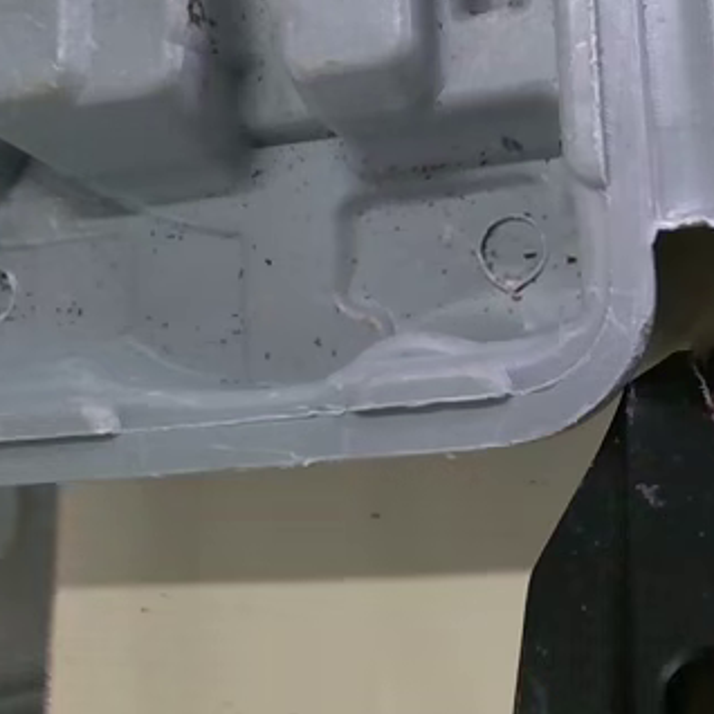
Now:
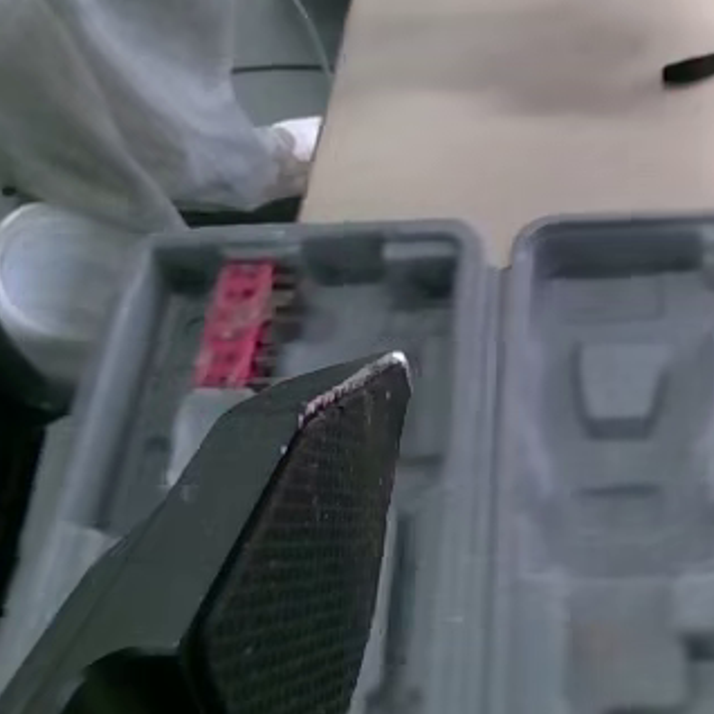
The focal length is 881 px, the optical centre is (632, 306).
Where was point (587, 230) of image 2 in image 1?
out of view
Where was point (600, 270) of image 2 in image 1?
out of view
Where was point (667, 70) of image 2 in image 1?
out of view
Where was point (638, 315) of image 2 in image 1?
out of view
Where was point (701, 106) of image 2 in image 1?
out of view
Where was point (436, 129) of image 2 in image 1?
out of view
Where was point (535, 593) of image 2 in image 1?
out of view
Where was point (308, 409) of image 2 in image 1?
on the gripper
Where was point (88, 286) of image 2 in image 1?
out of view
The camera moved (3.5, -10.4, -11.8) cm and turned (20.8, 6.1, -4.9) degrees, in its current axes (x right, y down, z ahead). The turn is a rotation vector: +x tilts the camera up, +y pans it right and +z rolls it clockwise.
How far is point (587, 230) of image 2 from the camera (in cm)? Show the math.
Same point in image 1: out of view, so can't triangulate
Depth ≈ 28.6 cm
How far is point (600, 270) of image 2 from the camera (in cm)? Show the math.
Same point in image 1: out of view, so can't triangulate
Depth ≈ 29.3 cm
